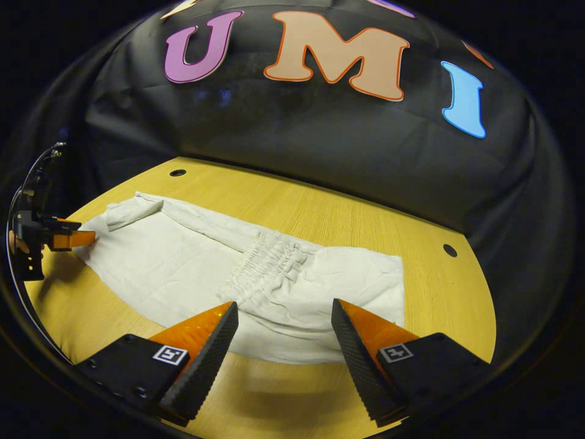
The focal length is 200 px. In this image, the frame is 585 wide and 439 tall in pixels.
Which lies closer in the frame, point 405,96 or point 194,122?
point 405,96

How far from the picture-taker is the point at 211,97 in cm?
41.7

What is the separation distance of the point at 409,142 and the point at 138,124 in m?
0.843

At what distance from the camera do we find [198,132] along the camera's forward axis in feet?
1.680

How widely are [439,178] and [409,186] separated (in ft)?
0.308

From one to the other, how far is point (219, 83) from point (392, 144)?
484mm

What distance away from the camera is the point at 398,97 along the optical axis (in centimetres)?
29.9

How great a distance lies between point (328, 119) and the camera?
1.319 ft

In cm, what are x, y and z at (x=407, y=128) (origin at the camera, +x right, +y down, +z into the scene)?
(26.0, -23.1, 33.9)

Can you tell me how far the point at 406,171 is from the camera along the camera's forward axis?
0.416 m

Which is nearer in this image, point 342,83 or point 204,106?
point 342,83

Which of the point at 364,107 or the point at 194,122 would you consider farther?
the point at 194,122

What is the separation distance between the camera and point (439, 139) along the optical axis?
325 millimetres

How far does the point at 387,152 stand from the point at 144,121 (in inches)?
30.41

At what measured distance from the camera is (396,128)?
0.347m

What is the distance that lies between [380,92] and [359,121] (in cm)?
9.7

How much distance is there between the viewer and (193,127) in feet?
1.639

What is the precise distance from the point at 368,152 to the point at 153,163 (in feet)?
2.470

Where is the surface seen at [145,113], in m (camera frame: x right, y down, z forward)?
(-0.496, -0.422, 0.426)

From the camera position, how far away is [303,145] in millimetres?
466

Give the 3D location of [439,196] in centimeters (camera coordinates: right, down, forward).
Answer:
(40.8, -7.7, 42.8)
